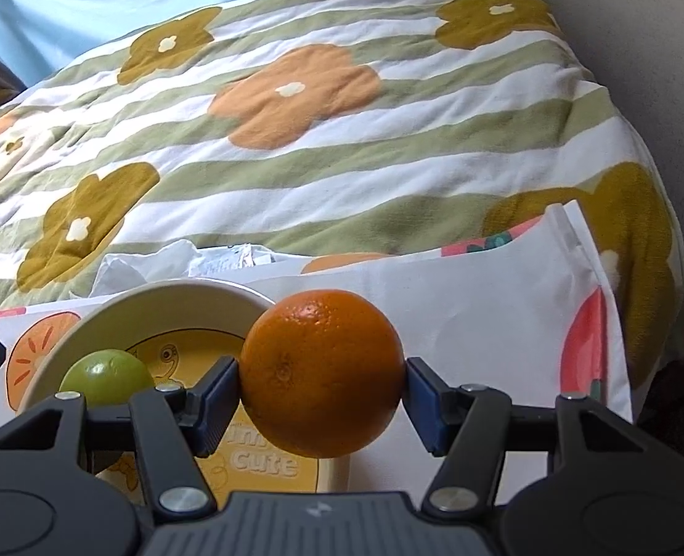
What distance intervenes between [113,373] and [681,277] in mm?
549

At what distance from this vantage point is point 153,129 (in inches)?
29.06

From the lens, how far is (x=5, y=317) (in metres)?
0.320

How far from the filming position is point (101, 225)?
0.637 m

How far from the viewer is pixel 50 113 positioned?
3.019 feet

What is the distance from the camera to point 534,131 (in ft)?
1.754

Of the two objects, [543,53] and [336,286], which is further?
[543,53]

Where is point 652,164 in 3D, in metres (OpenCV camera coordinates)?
(0.403, -0.140, 0.479)

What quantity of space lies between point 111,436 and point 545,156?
1.825ft

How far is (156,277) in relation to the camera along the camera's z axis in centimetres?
46.9

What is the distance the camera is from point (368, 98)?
66.1 cm

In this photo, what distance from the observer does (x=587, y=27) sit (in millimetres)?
769

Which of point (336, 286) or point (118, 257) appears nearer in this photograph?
point (336, 286)

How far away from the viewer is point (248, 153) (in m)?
0.643

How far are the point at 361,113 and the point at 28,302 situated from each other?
579mm

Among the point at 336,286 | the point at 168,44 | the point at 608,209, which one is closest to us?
the point at 336,286

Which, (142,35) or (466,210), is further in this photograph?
(142,35)

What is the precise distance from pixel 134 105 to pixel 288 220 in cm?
52.3

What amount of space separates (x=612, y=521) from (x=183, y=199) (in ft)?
2.089

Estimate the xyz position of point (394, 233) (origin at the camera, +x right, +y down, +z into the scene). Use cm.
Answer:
(5.8, -4.9, 50.3)

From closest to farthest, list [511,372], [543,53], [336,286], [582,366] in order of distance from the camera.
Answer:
[582,366] → [511,372] → [336,286] → [543,53]

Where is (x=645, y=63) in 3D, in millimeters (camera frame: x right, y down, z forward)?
(553, -374, 625)

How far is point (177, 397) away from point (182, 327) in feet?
0.554
